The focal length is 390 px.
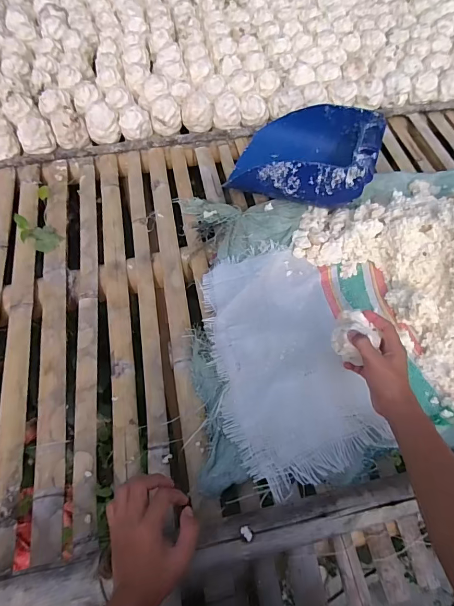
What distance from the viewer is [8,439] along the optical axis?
2.108 feet

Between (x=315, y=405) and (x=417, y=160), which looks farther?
(x=417, y=160)

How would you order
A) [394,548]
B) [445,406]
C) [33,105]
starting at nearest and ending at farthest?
[394,548] → [445,406] → [33,105]

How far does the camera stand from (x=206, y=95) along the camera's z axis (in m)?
1.024

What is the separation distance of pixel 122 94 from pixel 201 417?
33.81 inches

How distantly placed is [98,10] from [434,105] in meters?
1.070

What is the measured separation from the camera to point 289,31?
1212mm

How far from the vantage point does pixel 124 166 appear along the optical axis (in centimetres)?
101.8

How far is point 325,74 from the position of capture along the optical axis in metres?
1.103

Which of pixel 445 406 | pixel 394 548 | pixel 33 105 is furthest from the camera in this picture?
pixel 33 105

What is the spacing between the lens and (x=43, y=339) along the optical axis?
749 millimetres

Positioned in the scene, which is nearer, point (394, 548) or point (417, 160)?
point (394, 548)

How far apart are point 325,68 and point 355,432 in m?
1.003

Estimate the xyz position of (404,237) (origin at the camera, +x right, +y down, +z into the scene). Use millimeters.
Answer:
(354, -130, 780)

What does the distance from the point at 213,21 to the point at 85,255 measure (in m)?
0.900

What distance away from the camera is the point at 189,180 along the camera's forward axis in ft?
3.276

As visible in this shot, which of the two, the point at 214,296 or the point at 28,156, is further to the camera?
the point at 28,156

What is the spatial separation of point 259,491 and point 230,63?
3.679ft

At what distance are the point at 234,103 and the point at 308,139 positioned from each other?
22.5 centimetres

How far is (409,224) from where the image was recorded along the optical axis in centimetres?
77.1

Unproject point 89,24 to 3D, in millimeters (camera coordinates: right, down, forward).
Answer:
(-416, -843, 1183)

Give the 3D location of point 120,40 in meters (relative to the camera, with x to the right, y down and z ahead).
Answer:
(-0.314, -0.774, 1.154)

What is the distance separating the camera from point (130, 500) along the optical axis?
0.479 metres
